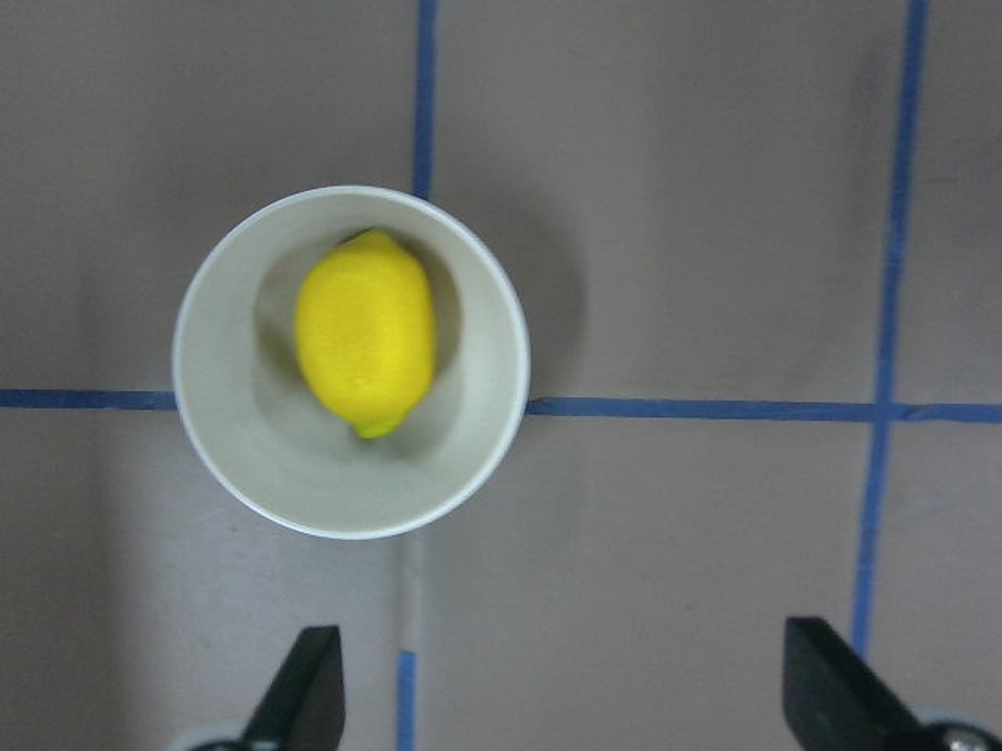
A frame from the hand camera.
1. If the robot kept only the right half of the image, would the part of the bowl seen at 252,454 still be visible?
no
2. If the wrist turned the camera toward the bowl seen at 252,454, would it be turning left or right?
left
